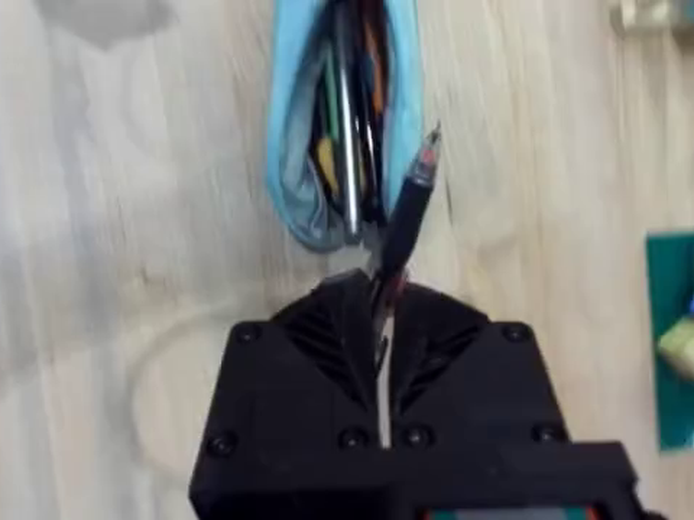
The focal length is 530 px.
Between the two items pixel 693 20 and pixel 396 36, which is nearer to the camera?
pixel 396 36

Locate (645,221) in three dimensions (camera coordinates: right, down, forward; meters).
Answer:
(0.223, -0.029, 0.383)

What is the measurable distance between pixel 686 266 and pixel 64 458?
0.453 metres

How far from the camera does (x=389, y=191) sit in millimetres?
277

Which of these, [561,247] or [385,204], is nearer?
[385,204]

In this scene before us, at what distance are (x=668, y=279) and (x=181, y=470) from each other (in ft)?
1.220

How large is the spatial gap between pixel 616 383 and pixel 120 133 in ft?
1.275

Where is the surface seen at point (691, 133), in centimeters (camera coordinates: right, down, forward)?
(26.2, -9.6, 38.5)

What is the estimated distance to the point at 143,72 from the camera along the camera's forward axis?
35.0 centimetres

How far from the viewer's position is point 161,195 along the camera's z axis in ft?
1.157

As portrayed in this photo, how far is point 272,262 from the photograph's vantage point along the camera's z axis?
35.9cm

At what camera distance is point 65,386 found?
349mm

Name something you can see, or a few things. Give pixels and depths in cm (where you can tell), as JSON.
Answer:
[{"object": "silver pen", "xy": [344, 117], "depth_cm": 31.8}, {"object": "bag", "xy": [298, 145], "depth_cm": 28.8}, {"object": "dark pen", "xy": [409, 210]}]

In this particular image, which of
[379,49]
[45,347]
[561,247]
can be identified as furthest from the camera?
[561,247]

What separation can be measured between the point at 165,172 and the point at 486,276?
229 millimetres

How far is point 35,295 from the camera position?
347 mm

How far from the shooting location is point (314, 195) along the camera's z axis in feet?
1.014

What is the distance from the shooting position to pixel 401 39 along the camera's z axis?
0.864 ft
